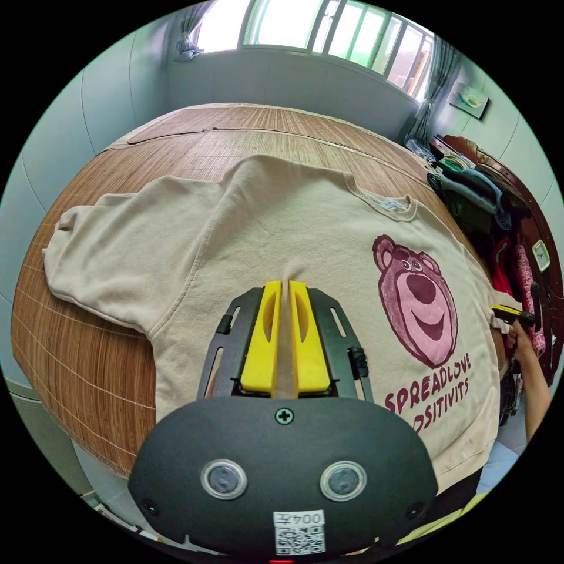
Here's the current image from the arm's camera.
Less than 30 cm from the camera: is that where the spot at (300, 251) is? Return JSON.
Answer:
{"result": true}
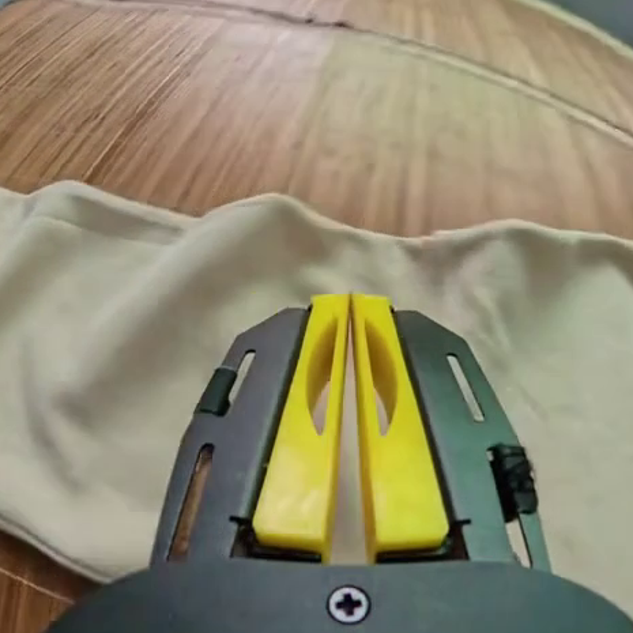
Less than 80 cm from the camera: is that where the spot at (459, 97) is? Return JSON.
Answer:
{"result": true}
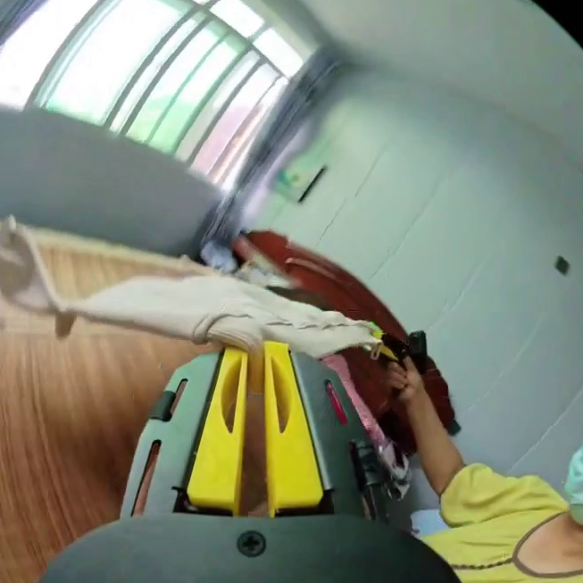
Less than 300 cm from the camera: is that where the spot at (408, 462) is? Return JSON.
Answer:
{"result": true}
